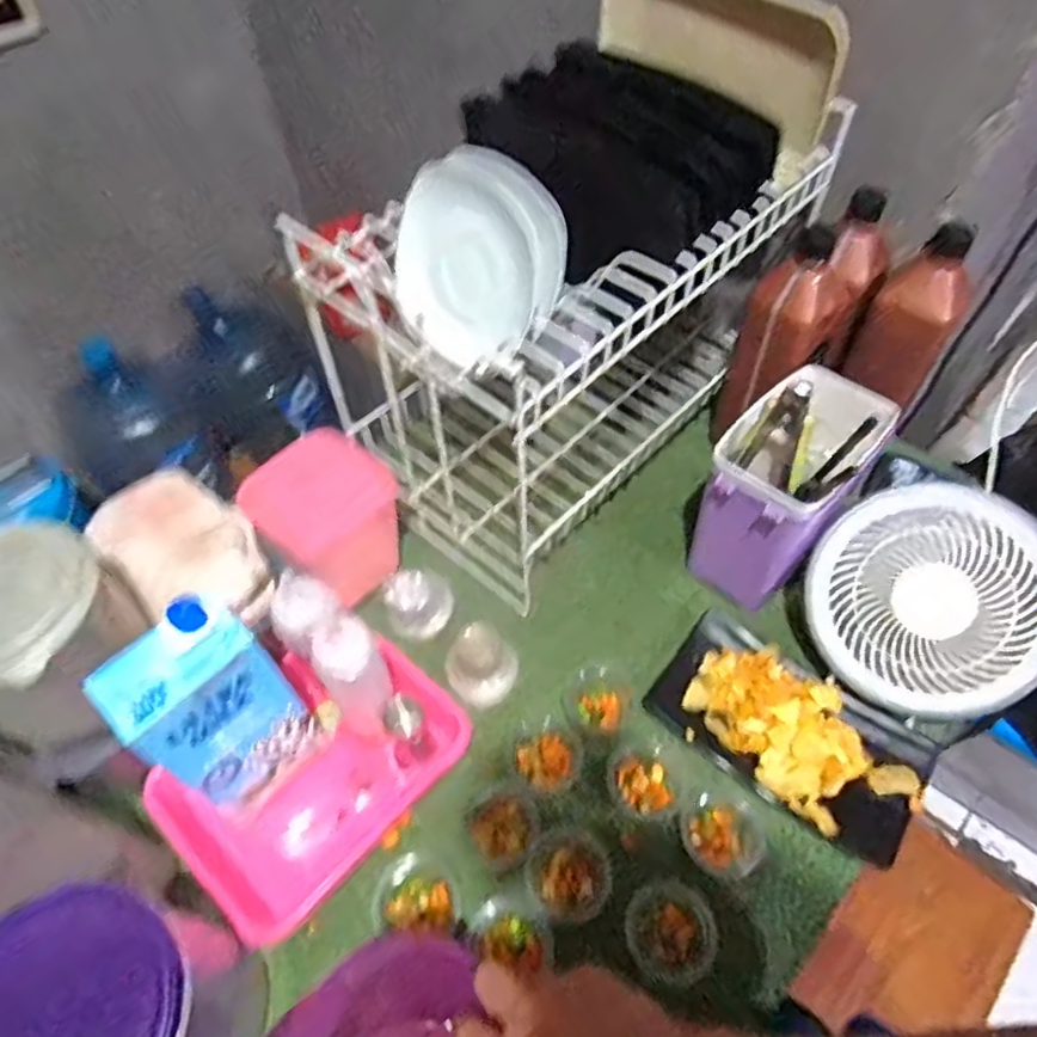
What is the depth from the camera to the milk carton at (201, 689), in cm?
53.0
